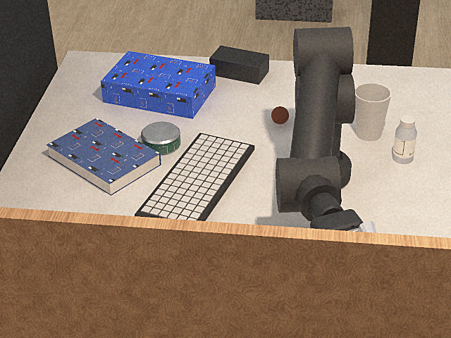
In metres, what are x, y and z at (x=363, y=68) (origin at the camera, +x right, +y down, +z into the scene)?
(0.342, -0.248, 2.100)

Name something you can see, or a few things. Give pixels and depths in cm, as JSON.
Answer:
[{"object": "book", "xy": [103, 155], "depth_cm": 177.0}, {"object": "can", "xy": [161, 136], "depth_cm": 181.5}]

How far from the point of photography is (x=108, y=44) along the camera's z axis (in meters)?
3.842

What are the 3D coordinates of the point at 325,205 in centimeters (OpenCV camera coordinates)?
(16.5, 5.9, 139.5)

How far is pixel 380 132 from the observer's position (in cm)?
184.5

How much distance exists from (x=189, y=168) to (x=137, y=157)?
0.371 feet

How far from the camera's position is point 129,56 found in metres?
2.048

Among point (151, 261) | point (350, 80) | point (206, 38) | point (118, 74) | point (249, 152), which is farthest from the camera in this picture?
point (206, 38)

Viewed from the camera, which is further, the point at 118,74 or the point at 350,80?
the point at 118,74

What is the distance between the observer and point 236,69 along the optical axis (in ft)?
6.714

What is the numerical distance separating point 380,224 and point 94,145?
0.618m

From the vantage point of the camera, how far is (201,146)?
5.969 feet

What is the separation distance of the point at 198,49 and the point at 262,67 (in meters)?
1.786

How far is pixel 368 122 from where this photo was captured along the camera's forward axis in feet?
5.955

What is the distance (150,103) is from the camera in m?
1.948

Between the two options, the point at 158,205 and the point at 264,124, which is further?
the point at 264,124

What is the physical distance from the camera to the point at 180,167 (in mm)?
1755

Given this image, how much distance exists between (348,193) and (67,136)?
611mm
